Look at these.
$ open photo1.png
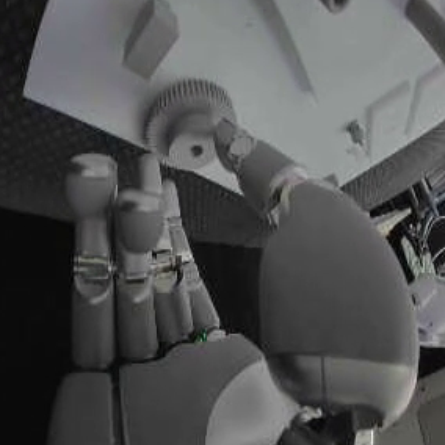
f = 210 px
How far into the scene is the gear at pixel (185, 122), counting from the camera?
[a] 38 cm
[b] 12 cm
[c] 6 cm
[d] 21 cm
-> b
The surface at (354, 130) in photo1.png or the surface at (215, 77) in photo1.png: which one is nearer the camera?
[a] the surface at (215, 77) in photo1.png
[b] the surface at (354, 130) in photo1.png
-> a
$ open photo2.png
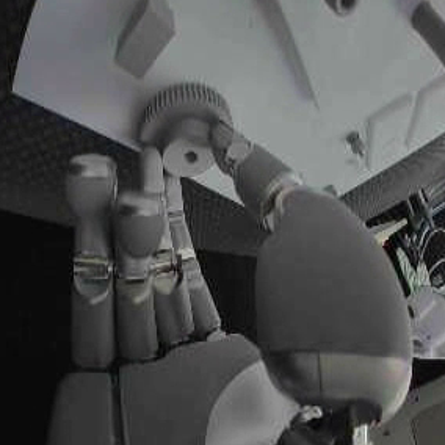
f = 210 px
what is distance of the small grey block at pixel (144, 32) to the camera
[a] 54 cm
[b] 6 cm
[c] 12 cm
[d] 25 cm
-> b
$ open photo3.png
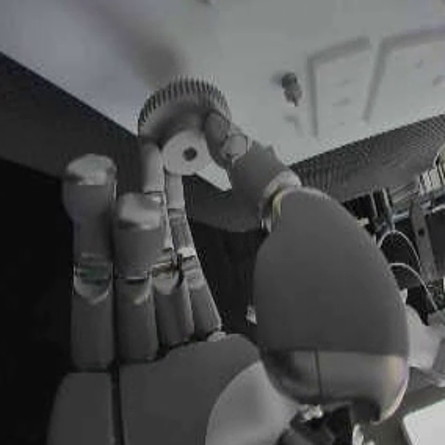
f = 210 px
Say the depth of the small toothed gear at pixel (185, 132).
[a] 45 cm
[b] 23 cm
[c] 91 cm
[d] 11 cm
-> d
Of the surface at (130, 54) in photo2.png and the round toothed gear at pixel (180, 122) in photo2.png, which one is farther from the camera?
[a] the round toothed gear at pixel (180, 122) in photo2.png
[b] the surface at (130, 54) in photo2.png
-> a
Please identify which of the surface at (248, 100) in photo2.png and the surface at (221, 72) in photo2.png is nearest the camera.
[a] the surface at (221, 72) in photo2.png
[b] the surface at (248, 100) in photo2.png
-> a
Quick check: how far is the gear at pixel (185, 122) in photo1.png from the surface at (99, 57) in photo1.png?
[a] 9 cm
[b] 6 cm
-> b
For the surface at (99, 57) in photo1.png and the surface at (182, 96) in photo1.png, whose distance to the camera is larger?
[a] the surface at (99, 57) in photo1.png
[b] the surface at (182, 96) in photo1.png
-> b
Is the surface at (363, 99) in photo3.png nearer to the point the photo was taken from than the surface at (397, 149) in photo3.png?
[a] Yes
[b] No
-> a
